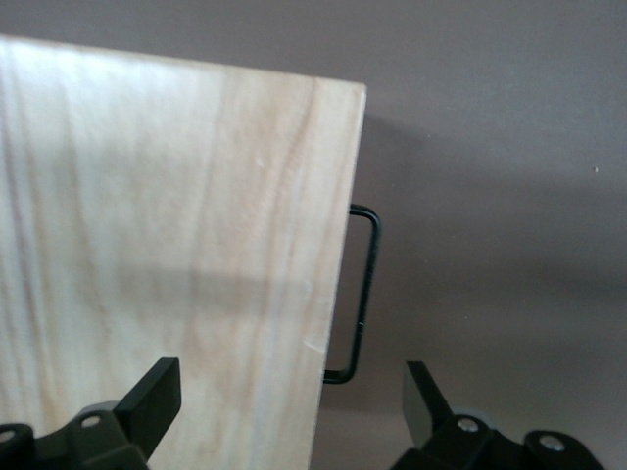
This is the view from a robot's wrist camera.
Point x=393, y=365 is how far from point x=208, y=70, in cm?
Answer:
43.6 cm.
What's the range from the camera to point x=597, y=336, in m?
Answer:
0.504 m.
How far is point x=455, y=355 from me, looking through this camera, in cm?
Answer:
51.6 cm.
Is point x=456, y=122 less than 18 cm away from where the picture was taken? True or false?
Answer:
False.
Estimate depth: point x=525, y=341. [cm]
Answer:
50.8 cm.
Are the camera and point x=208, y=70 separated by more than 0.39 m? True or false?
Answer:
False.
